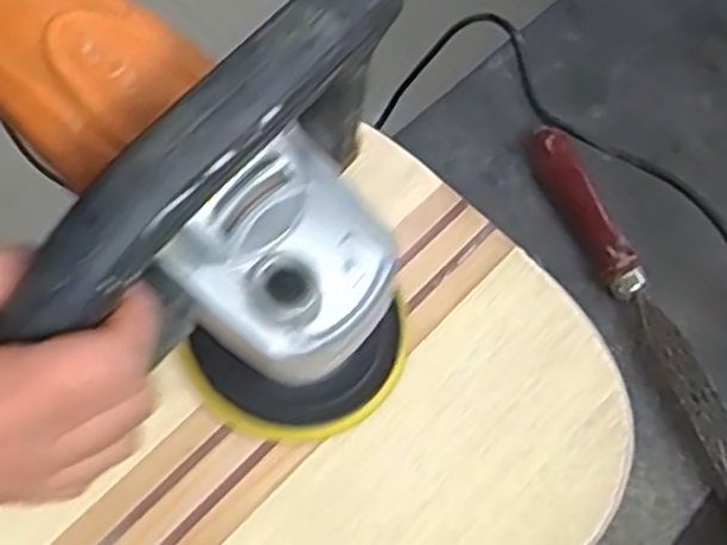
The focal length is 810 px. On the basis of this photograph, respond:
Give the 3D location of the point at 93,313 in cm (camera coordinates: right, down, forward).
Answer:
(-8.4, 1.3, 24.8)

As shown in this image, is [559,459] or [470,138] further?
[470,138]

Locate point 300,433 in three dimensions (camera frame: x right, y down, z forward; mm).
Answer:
(-31, 80, 400)

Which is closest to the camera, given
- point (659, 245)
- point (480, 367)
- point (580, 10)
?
point (480, 367)

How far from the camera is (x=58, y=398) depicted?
0.801 ft

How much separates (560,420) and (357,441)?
0.108 m

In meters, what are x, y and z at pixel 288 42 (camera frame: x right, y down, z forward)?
(-0.025, -0.077, 0.269)

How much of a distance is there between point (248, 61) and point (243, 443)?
0.206 m

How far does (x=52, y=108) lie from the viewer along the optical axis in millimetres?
328

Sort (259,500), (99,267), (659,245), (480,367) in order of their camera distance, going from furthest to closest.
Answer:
1. (659,245)
2. (480,367)
3. (259,500)
4. (99,267)

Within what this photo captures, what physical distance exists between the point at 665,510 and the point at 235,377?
0.841 ft

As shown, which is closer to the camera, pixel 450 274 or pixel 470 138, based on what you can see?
pixel 450 274

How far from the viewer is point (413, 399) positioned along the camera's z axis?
423 mm

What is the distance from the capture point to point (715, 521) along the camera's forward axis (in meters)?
0.457

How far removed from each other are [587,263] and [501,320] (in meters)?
0.091

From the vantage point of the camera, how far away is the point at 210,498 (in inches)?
15.45

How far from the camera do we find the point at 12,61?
0.332 m

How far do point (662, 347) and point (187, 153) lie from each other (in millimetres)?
337

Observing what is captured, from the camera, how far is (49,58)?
1.078 ft

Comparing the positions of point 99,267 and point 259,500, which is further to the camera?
point 259,500

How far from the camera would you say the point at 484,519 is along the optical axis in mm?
403

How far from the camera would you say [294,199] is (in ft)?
1.113

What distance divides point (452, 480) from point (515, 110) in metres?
0.267
